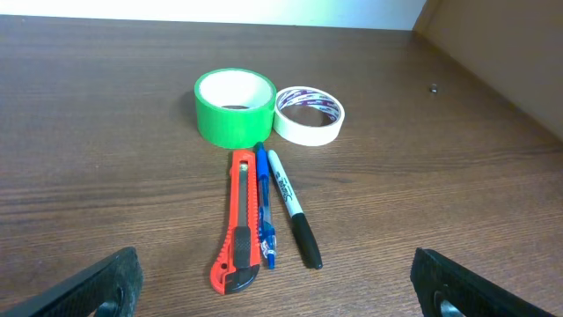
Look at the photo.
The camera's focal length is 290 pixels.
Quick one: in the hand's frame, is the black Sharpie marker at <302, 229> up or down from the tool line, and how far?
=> down: 3.4 inches
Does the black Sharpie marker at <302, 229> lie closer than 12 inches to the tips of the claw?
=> yes
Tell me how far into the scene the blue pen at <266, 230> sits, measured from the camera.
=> 9.5 inches
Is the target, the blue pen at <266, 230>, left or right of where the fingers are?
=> left
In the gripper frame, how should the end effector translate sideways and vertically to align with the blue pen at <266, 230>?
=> left: 0.4 inches, then down: 3.4 inches
